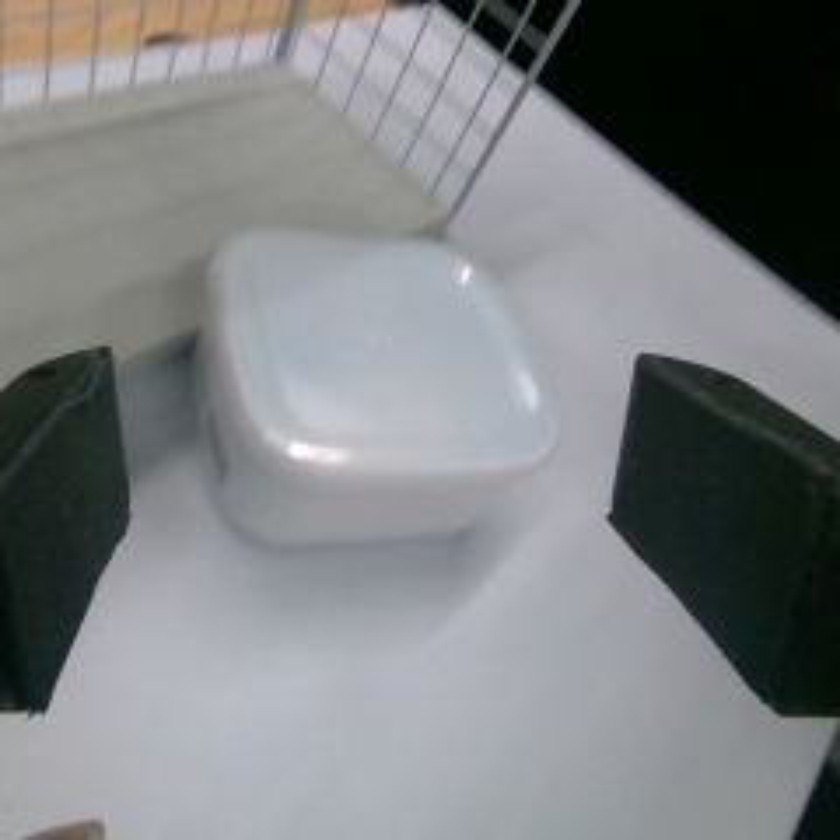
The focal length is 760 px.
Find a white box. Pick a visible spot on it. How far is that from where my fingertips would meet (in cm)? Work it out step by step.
Where the fingertips would meet: at (355, 387), depth ≈ 10.8 cm
White box: at (376, 411), depth ≈ 25.4 cm
Ahead = object depth - fingertip depth = 25.4 - 10.8 = 14.6 cm
Right of the fingertips ≈ 1.3 cm
Down from the fingertips ≈ 0.1 cm
Straight-line distance = √(ahead² + right² + down²) = √(14.6² + 1.3² + 0.1²) = 14.7 cm
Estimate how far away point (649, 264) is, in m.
0.50
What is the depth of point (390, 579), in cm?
29.4
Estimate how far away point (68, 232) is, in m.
0.32
